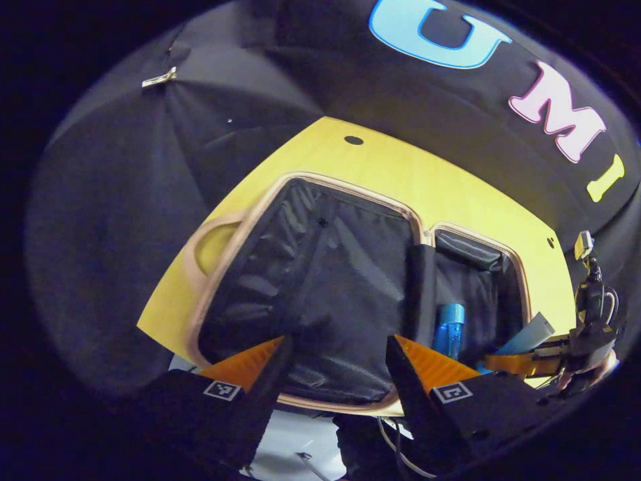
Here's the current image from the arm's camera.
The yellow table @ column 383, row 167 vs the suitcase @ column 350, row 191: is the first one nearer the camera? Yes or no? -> no
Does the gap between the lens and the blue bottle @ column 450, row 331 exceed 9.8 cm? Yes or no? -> yes
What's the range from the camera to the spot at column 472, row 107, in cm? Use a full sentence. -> From where the picture was taken, the spot at column 472, row 107 is about 35.0 cm away.
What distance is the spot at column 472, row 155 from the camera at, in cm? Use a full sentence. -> The distance between the lens and the spot at column 472, row 155 is 50.5 cm.
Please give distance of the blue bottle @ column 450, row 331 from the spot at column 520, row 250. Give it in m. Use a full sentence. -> The blue bottle @ column 450, row 331 and the spot at column 520, row 250 sit about 0.413 m from each other.
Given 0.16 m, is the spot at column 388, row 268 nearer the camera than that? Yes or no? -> no
